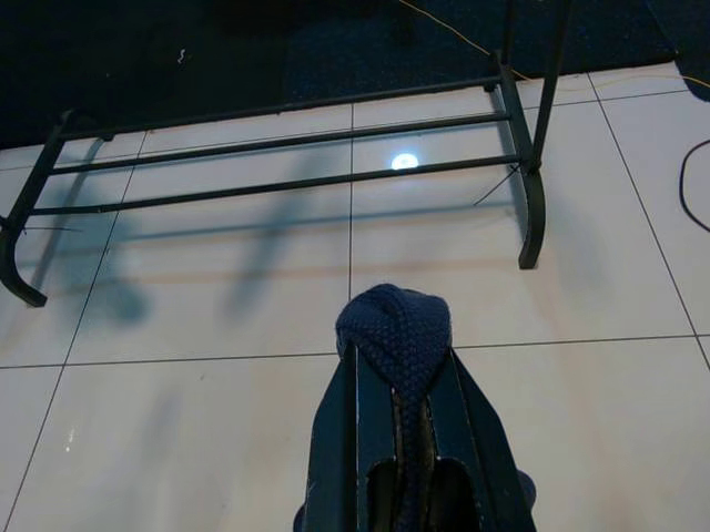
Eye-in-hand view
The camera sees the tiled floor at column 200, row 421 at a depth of 77 cm.
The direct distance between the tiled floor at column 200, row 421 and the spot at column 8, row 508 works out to 34 cm.
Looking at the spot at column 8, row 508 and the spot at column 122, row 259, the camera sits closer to the spot at column 8, row 508.
